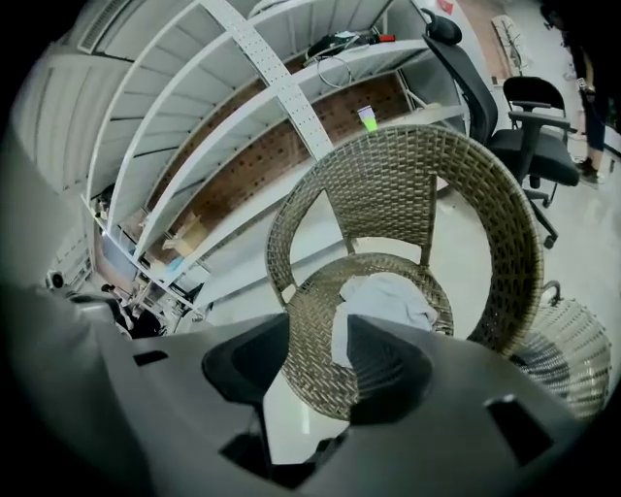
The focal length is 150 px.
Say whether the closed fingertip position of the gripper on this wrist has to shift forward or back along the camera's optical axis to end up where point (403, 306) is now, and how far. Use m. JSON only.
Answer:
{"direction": "forward", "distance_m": 0.130}

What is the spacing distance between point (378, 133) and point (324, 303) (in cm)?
42.9

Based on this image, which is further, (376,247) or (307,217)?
(307,217)

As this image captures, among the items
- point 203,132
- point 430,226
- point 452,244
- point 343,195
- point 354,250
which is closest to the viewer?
point 430,226

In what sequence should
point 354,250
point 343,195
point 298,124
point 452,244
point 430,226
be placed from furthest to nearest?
point 452,244, point 298,124, point 354,250, point 343,195, point 430,226

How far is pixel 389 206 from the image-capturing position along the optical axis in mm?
318

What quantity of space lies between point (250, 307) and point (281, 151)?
1.378m

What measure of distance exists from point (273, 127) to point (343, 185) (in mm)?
1128

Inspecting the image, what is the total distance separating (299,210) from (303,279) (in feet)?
2.375

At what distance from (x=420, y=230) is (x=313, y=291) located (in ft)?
1.078

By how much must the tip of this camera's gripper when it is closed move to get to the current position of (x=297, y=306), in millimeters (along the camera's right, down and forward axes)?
(-47, 127, 306)

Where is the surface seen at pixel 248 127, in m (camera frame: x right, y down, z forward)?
(-0.407, -0.717, 0.703)

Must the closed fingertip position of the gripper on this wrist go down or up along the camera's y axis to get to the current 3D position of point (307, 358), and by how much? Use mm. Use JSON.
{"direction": "down", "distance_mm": 199}

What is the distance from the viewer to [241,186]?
1.283m

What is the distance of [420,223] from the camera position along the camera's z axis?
277mm

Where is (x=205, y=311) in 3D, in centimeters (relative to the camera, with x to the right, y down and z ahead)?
(-141.0, 83.9, 151.6)

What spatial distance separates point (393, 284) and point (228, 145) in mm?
1145

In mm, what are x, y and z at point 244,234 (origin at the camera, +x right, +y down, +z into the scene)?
(-826, -126, 1584)

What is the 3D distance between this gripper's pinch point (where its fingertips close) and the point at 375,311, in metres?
0.201

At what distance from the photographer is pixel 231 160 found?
1124 mm

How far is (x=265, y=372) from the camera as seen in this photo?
0.064 metres

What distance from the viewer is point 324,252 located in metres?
1.144

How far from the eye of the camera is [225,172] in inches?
46.37

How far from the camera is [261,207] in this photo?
776mm

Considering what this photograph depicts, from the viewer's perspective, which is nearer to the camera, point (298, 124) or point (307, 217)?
point (298, 124)

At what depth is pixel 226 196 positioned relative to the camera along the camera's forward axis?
1.317m

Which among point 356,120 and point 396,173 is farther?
point 356,120
